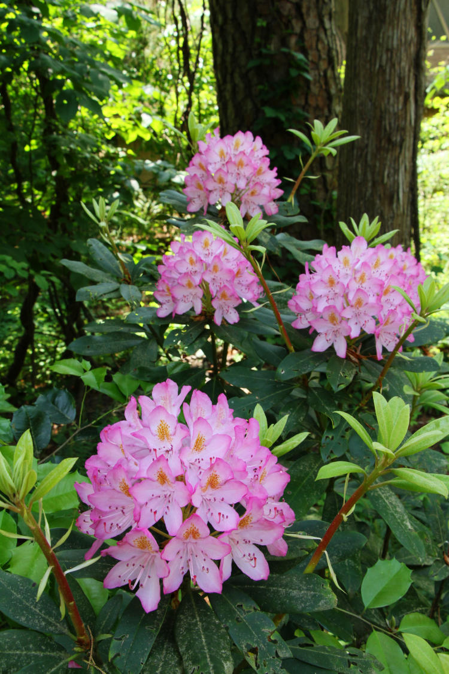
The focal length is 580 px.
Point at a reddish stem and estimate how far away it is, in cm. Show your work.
Pixel: (59, 578)
Opposite edges: (24, 505), (88, 648)
Size in pixels = sqrt((88 - 24)**2 + (648 - 505)**2) = 157 px
Physical size ~ 10.1 cm
Depth = focal length * physical size / size in pixels = 580 * 10.1 / 157 = 37.3 cm
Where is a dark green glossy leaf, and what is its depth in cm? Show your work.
Pixel: (288, 592)
Opposite edges: (228, 583), (335, 597)
Size in pixels = sqrt((335 - 228)**2 + (597 - 583)**2) = 108 px
Physical size ~ 8.1 cm
Depth = focal length * physical size / size in pixels = 580 * 8.1 / 108 = 43.5 cm
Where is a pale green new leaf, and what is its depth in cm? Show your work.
Pixel: (383, 418)
Opposite edges: (379, 393), (386, 446)
Size in pixels = sqrt((386 - 379)**2 + (446 - 393)**2) = 53 px
Physical size ~ 3.7 cm
Depth = focal length * physical size / size in pixels = 580 * 3.7 / 53 = 40.5 cm
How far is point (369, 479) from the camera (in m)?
0.386
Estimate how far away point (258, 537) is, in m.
0.423
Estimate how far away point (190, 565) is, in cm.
40.9
